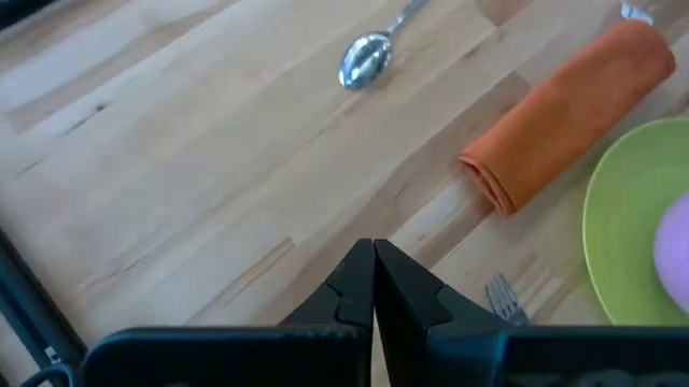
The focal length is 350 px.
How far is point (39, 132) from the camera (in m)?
0.297
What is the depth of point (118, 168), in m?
0.298
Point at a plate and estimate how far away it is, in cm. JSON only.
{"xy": [640, 181], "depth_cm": 34.0}
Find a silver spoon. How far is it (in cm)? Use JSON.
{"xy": [367, 58], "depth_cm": 32.8}
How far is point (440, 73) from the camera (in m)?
0.345
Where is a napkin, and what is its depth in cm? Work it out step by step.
Position in the image: (573, 108)
Opposite edges: (544, 82), (595, 141)
Size in pixels = √((595 - 544)² + (141 - 82)²) = 78 px
Physical size ≈ 7.3 cm
Distance from the camera = focal length · physical size / size in pixels = 350 · 7.3 / 78 = 32.8 cm
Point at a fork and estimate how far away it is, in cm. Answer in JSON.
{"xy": [506, 301], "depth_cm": 30.8}
